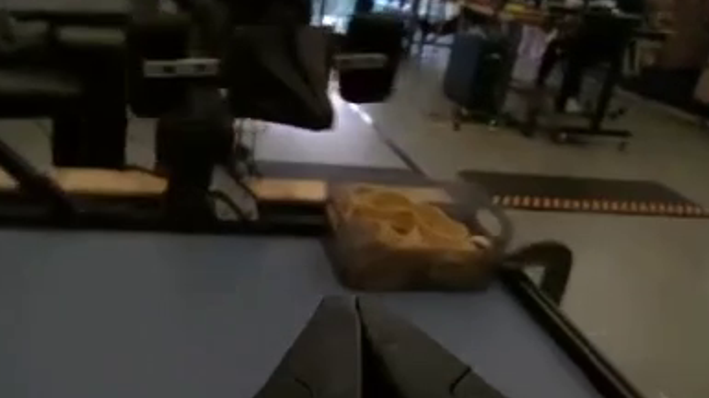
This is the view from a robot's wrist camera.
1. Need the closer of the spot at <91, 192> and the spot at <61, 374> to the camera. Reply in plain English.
Pretty sure it's the spot at <61, 374>.
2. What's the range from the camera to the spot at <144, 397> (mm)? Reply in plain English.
Maybe 444 mm.
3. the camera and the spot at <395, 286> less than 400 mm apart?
no
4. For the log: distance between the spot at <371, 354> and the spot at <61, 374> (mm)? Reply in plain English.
Close to 449 mm.
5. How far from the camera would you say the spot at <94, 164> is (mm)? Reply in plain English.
998 mm.
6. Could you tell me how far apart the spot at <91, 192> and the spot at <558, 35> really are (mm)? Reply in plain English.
4503 mm
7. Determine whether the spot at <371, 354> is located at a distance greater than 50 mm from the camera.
yes
